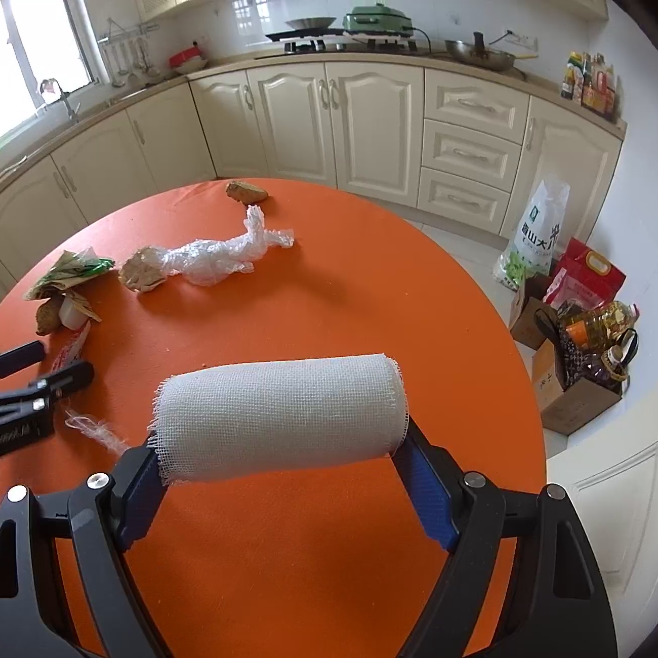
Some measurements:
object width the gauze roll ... 1.4 inches.
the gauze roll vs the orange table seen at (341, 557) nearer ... The gauze roll.
